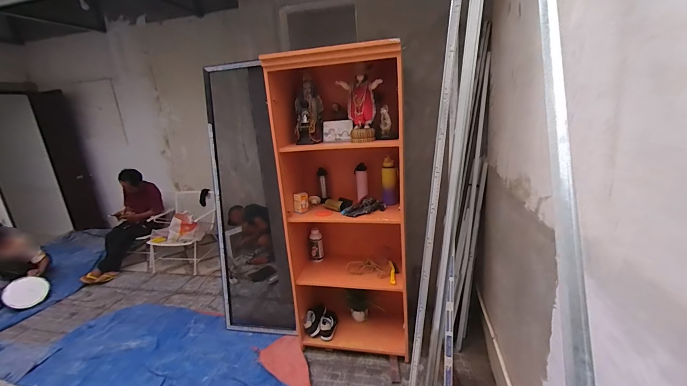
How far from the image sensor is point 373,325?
6.734ft

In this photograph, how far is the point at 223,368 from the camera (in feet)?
6.56

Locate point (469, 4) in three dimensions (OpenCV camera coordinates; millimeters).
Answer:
(450, -675, 1101)

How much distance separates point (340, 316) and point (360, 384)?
1.428 feet

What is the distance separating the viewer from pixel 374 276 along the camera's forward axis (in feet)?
6.44

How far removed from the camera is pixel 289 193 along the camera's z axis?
1.83 m

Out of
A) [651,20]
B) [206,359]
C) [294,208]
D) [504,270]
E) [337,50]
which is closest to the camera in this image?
[651,20]

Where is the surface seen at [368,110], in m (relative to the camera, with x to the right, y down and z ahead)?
(0.136, -0.444, 1.666)

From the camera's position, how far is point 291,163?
6.160 feet

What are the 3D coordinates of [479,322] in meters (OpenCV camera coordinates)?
(0.914, 0.870, 2.077)

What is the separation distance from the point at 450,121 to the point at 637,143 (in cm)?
63.6

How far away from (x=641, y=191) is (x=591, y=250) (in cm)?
20.6

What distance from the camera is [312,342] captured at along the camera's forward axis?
202.7 cm

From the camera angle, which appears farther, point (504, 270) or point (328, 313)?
point (328, 313)

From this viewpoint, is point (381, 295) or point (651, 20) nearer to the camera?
point (651, 20)

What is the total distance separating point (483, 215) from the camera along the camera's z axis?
1.91 metres

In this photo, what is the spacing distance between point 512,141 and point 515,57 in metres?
0.38

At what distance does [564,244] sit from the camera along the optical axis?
45.3 centimetres

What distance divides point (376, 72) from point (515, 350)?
1541 millimetres

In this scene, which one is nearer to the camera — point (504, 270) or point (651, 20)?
point (651, 20)

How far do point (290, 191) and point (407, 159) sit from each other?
863mm

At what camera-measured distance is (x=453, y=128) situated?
119.4cm

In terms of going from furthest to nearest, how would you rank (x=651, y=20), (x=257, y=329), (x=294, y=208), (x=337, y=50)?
(x=257, y=329), (x=294, y=208), (x=337, y=50), (x=651, y=20)
